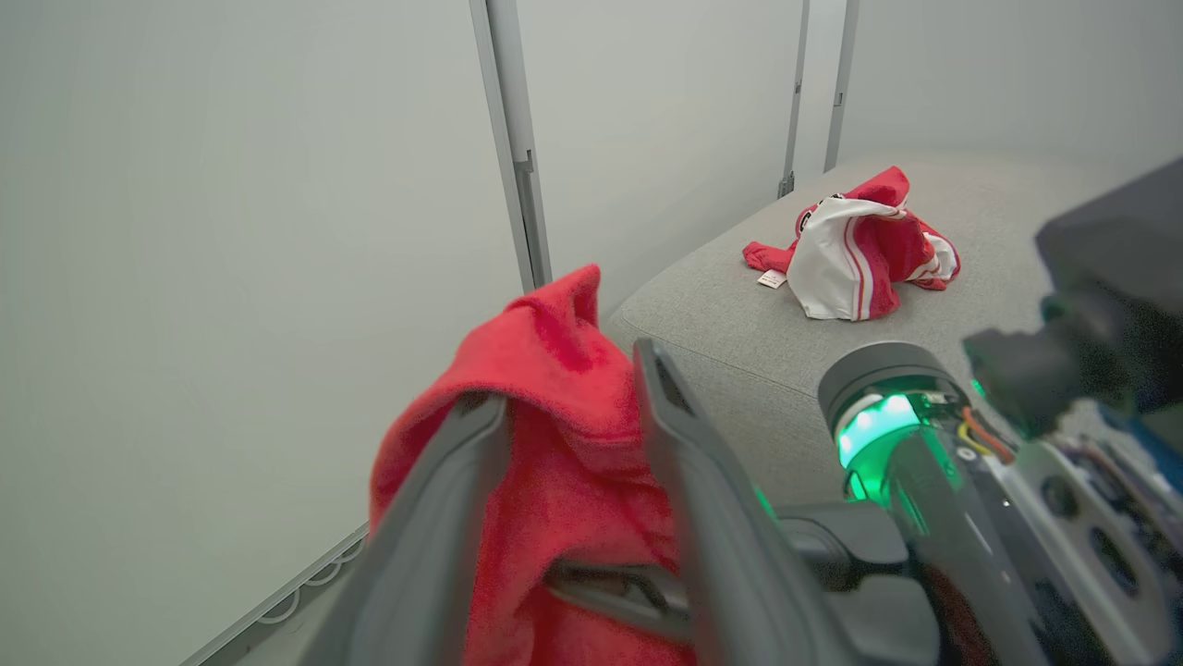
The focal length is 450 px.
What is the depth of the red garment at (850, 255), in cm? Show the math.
True span ≈ 12.9 cm
Edges: (824, 199), (879, 317)
Span in the image = √((879 − 824)² + (317 − 199)²) = 130 px
Distance from the camera = focal length × true span / span in the image = 450 × 12.9 / 130 = 44.7 cm
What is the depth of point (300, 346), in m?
0.519
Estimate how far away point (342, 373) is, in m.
0.564
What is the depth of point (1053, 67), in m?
0.925
